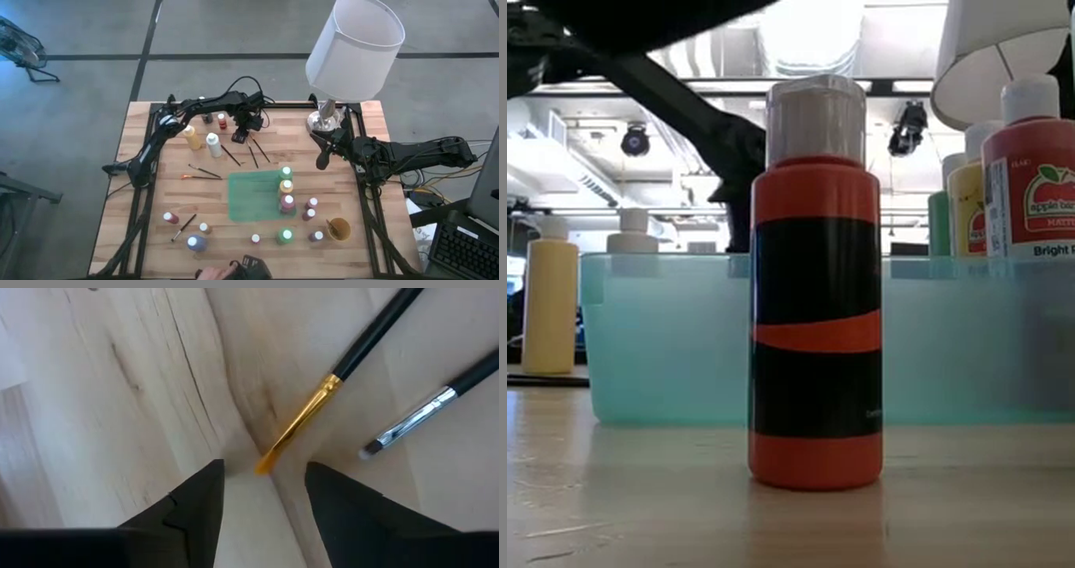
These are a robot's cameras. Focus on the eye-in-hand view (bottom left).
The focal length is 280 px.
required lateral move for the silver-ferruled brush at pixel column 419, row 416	Right
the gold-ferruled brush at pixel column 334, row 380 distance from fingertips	0.043 m
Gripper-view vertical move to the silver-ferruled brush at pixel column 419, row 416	Up
